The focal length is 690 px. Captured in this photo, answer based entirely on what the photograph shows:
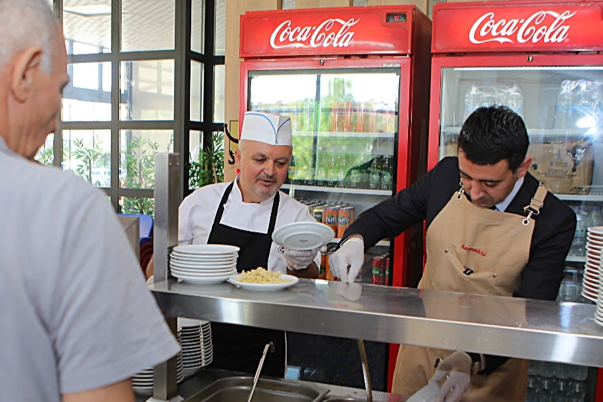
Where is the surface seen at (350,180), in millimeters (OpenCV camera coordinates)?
(305, -127, 4395)

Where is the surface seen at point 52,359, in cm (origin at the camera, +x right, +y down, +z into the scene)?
(-35, 22, 95)

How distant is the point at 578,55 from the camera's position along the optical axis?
3746 millimetres

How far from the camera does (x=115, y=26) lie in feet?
27.1

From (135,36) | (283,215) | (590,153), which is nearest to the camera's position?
(283,215)

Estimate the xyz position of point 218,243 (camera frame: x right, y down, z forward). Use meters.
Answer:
(-0.37, 0.19, 3.07)

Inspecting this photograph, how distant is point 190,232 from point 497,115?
1440 millimetres

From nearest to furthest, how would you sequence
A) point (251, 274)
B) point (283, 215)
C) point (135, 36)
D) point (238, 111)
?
1. point (251, 274)
2. point (283, 215)
3. point (238, 111)
4. point (135, 36)

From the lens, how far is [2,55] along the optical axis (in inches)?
39.6

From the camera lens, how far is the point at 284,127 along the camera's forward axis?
10.2ft

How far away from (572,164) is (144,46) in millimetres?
5778

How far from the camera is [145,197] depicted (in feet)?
27.6

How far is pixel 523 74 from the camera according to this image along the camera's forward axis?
4151mm

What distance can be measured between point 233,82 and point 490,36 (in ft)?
6.25

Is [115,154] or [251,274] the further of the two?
[115,154]

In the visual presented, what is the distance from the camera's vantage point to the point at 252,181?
308 cm

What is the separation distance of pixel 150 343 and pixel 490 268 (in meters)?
1.99

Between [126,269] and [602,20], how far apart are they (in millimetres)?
3389

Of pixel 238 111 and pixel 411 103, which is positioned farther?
pixel 238 111

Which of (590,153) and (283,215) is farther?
(590,153)

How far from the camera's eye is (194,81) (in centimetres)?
844

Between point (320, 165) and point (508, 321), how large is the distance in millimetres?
2944

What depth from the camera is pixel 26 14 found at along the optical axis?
3.36 feet
